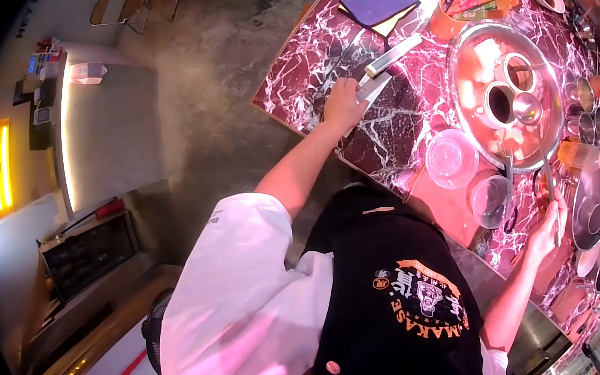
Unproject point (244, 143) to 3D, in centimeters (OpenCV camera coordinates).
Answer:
(-37.1, -28.9, 150.0)

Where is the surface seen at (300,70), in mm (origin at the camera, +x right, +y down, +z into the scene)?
(-4, -305, 556)

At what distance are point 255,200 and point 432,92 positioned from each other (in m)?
0.482

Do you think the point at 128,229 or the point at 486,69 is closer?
the point at 486,69

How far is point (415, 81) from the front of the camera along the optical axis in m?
0.482

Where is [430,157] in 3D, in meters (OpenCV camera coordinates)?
(0.318, -0.077, 0.506)

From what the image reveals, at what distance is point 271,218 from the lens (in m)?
0.342

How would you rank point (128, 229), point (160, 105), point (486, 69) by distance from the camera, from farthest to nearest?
point (128, 229) → point (160, 105) → point (486, 69)

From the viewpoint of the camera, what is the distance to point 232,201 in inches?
14.49

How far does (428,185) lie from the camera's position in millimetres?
527

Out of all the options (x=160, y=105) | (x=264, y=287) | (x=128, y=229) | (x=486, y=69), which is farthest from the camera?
(x=128, y=229)

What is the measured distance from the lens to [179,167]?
5.493ft

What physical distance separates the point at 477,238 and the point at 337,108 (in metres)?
0.510

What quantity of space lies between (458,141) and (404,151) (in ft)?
0.483

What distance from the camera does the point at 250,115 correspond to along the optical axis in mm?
1451

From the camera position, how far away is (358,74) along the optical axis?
0.522 meters

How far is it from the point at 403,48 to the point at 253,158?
121.0cm

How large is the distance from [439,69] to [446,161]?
23.8 cm

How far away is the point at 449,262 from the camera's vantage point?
31.8 cm

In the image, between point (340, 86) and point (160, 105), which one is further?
point (160, 105)

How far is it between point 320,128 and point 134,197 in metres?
2.379

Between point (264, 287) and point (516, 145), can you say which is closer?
point (264, 287)

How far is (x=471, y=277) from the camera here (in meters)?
1.202
